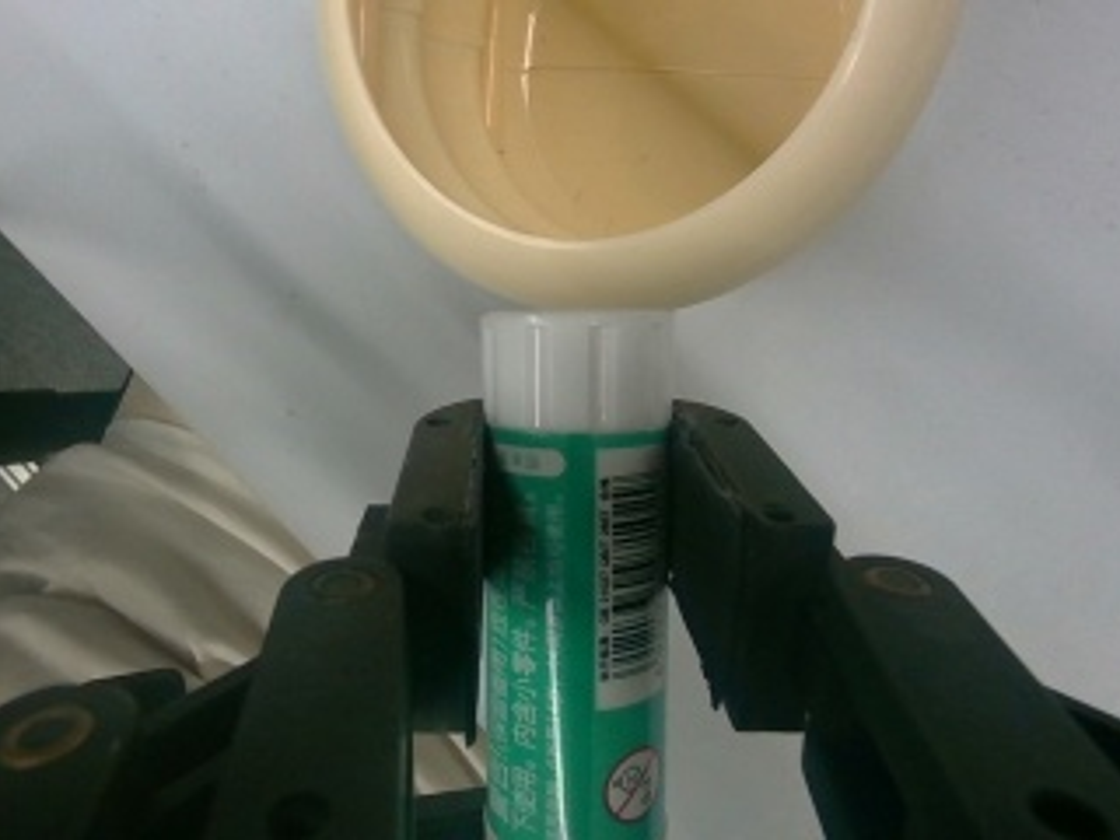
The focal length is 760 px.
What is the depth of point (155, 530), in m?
0.324
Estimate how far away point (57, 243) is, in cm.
27.9
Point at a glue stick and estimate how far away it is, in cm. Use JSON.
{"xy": [575, 362], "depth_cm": 8.7}
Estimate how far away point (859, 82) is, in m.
0.100
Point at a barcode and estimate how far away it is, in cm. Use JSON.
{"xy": [631, 565], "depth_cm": 8.9}
